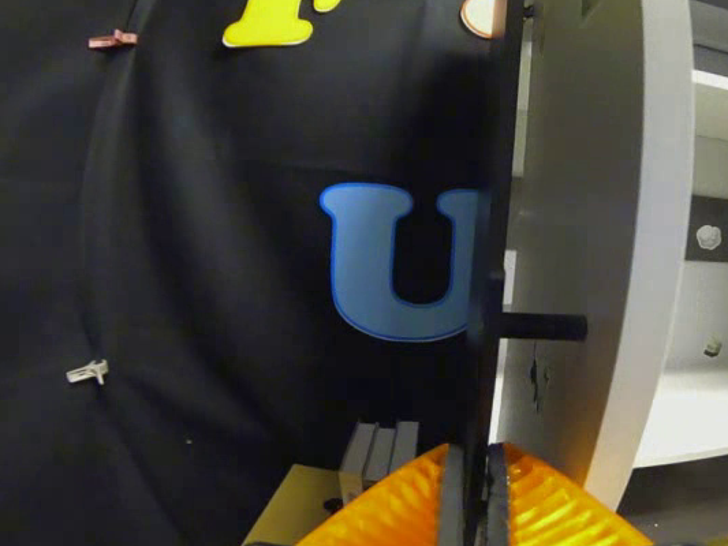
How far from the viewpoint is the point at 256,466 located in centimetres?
32.5

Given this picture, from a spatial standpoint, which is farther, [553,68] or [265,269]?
[265,269]

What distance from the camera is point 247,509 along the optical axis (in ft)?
1.12

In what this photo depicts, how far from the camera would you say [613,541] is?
67mm

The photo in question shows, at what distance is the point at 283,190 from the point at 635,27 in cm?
22.9

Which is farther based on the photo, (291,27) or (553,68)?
(291,27)

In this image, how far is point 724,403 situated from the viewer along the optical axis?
0.16 meters

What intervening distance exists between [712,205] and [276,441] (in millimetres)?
356

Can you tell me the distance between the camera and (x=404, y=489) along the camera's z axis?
106 mm

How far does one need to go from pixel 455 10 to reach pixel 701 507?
381mm

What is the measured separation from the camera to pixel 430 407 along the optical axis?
0.976 feet

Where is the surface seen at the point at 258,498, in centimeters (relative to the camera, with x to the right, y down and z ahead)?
(-10.7, 22.5, 33.6)

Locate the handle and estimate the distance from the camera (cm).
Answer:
(492,346), 11.2 cm

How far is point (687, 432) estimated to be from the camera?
14.2cm

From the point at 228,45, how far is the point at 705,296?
0.36 metres

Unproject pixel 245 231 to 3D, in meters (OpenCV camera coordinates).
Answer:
(-0.079, -0.029, 0.279)

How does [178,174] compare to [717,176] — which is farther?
[178,174]

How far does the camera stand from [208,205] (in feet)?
0.91
